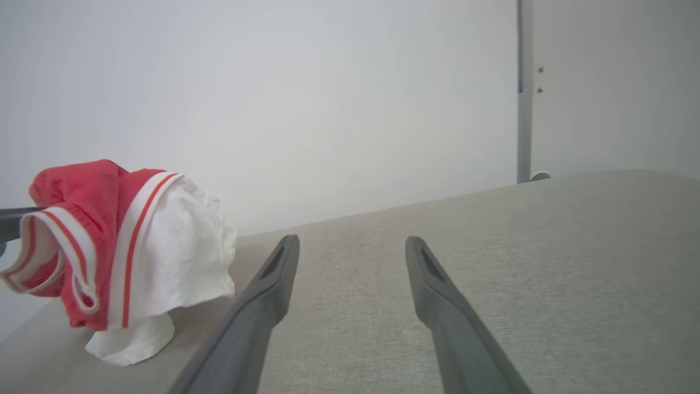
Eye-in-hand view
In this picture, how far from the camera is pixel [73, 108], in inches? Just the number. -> 21.4
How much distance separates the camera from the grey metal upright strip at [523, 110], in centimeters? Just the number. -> 50.0
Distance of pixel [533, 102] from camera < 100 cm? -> yes
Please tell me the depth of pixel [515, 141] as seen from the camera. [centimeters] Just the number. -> 52.2
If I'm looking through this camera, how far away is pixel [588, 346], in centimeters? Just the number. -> 17.2
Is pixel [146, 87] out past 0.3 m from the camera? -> yes
